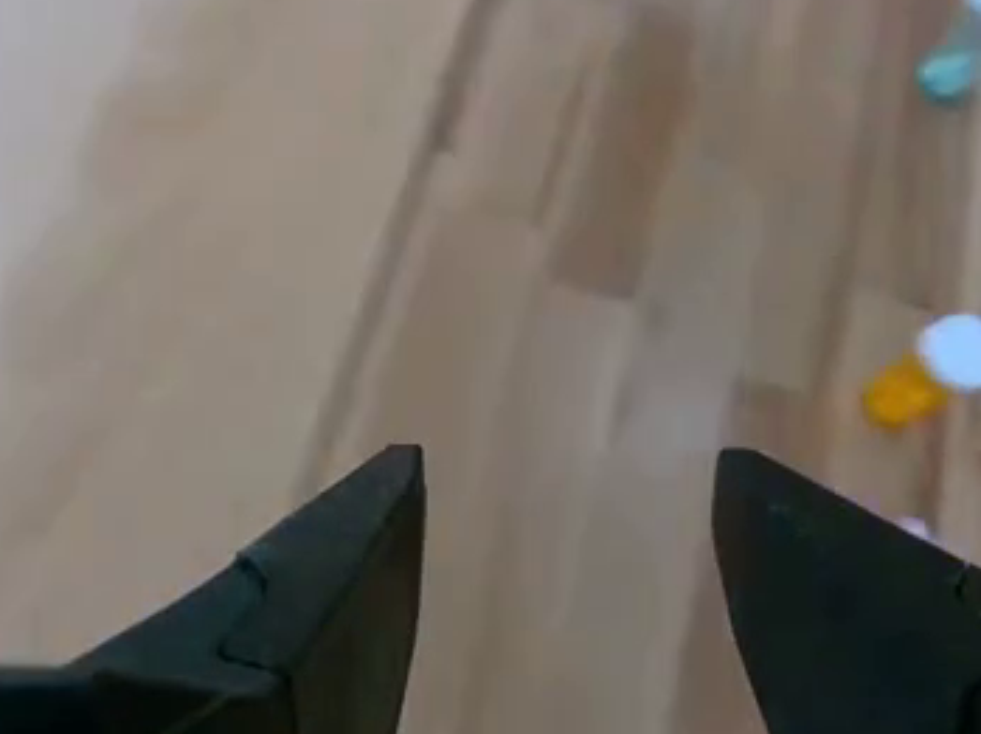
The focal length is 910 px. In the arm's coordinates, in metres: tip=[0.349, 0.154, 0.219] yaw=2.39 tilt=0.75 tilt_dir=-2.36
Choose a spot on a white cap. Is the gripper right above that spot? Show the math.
White cap: at (962, 350)
Going straight down, the gripper lands at: (514, 646)
Offset right in the image ~ 0.150 m
Offset up in the image ~ 0.090 m
Image right, in the arm's axes = (cos(yaw), sin(yaw)) = (cos(2.39), sin(2.39)) = (-0.731, 0.683)
Image up, in the arm's axes = (-sin(yaw), cos(yaw)) = (-0.683, -0.731)
Move = offset right * image right + offset up * image up = 0.150 * (-0.731, 0.683) + 0.090 * (-0.683, -0.731) = (-0.171, 0.037) m
Target = tip + move = (0.349, 0.154) + (-0.171, 0.037) = (0.178, 0.191) m
Distance to move = sqrt((-0.171)**2 + 0.037**2) = 0.175 m
Lined up (within 0.02 m)? 0.175 >= 0.02, so no
